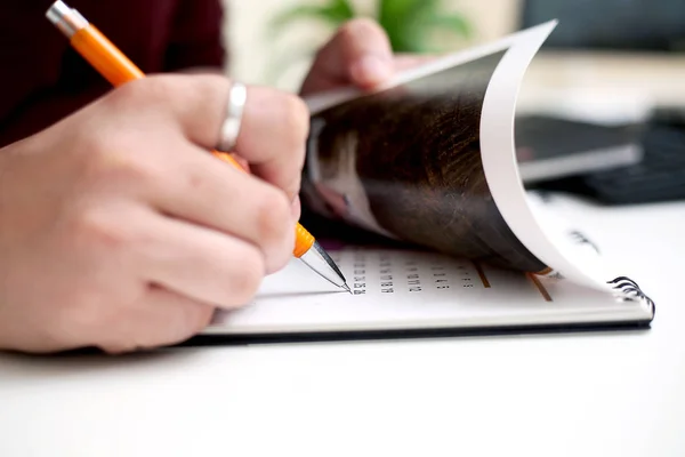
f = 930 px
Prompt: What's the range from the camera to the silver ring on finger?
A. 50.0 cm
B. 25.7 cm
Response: B

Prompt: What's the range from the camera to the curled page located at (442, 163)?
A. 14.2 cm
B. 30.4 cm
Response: B

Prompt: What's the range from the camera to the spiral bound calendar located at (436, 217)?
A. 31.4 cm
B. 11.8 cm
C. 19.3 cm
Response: A

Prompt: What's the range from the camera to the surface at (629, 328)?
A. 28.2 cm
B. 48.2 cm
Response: A

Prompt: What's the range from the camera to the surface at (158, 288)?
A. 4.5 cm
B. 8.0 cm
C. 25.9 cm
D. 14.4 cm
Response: C

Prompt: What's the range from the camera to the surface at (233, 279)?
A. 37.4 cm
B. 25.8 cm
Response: B

